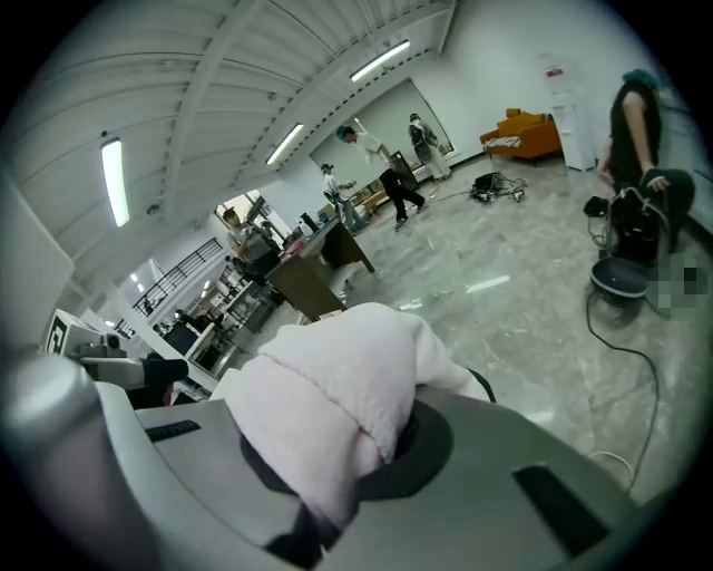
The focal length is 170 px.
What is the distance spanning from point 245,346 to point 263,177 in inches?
173.59

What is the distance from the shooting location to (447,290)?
1038 mm

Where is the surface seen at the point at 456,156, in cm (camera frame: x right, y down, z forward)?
(254.5, -326.4, 306.6)

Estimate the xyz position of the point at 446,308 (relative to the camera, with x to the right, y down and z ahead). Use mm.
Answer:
(575, 113, 944)

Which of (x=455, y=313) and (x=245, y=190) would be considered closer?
(x=455, y=313)

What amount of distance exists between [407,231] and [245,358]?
318.6cm

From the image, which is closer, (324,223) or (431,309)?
(431,309)

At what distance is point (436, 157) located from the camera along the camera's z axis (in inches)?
107.38

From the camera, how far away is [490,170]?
6.421 ft

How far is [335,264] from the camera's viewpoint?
76.59 inches

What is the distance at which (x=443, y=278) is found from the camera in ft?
3.708

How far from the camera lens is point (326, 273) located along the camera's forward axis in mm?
1678

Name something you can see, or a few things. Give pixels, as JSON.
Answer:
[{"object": "cloth", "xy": [324, 400]}]

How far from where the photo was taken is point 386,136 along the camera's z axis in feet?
10.988

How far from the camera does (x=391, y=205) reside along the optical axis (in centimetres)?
385.1

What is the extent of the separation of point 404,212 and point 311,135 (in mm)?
3899

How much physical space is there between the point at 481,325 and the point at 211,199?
467.5 centimetres

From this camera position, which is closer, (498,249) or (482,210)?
(498,249)
